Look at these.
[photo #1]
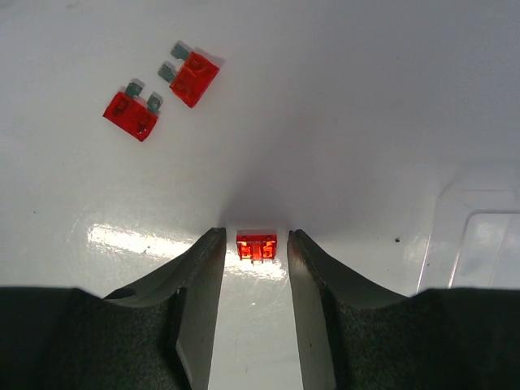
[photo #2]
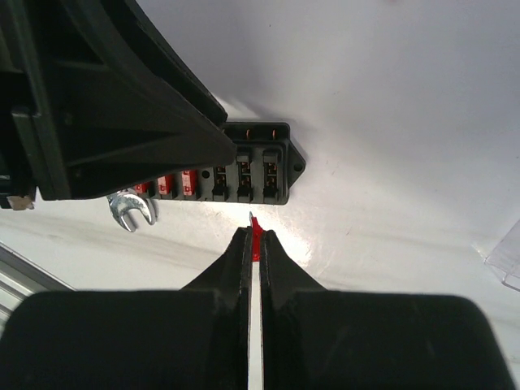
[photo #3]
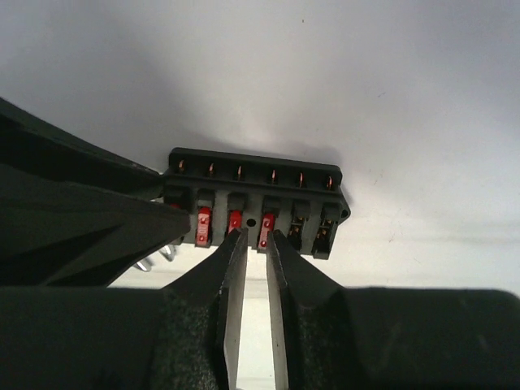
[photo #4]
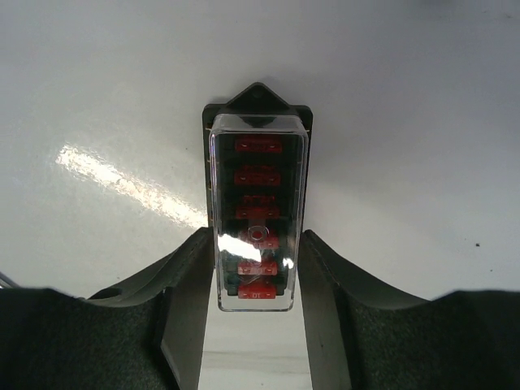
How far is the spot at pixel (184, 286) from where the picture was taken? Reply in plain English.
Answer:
3.4 inches, roughly.
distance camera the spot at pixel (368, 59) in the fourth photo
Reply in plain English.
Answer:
5.6 inches from the camera.
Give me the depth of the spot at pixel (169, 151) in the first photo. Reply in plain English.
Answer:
It's about 5.3 inches away.
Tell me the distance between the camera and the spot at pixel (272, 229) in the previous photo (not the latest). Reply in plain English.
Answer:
Depth: 6.5 inches.
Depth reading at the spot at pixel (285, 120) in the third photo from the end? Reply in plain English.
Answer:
Roughly 7.8 inches.
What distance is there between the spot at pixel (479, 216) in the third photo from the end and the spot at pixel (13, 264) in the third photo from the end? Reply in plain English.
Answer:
Looks like 14.7 inches.
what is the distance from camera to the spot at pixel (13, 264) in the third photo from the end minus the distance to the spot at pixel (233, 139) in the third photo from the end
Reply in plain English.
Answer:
Around 3.8 inches deeper.
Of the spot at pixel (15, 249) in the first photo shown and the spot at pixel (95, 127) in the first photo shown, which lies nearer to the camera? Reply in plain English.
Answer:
Should be the spot at pixel (95, 127) in the first photo shown.
